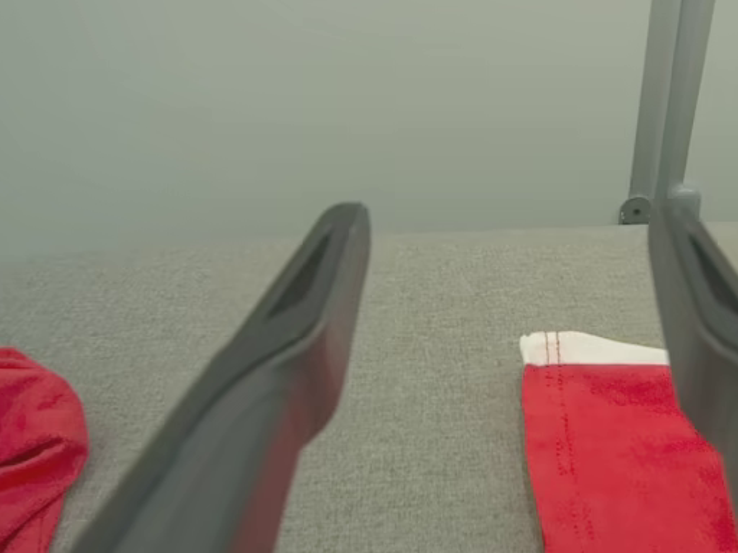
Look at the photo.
**Depth of the surface at (x=447, y=49) from the viewer?**
66.2cm.

**depth of the surface at (x=94, y=36)**
It's about 67.9cm away.

**Which is farther out, the surface at (x=71, y=496) or the surface at (x=118, y=69)?**
The surface at (x=118, y=69), by depth.

**Please determine how far apart the surface at (x=608, y=331) and the surface at (x=447, y=49) are.**
I'd say 40.4cm.

**Between the surface at (x=735, y=362) and the surface at (x=71, y=496), how far is it?**
Around 27.9cm.

